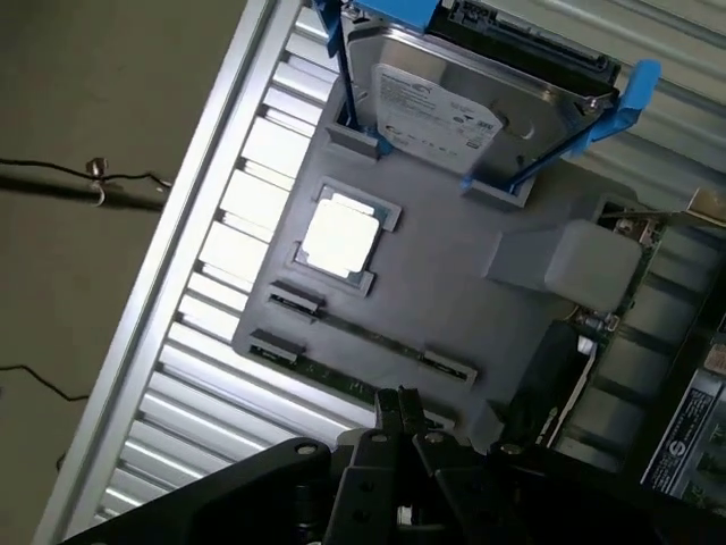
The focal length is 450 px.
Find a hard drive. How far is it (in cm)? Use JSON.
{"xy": [438, 108], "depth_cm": 19.8}
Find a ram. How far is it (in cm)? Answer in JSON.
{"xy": [328, 376], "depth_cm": 29.5}
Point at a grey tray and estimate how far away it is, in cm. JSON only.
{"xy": [455, 295], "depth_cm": 30.1}
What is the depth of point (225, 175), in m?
0.314
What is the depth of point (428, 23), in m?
0.144
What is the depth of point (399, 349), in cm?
29.5
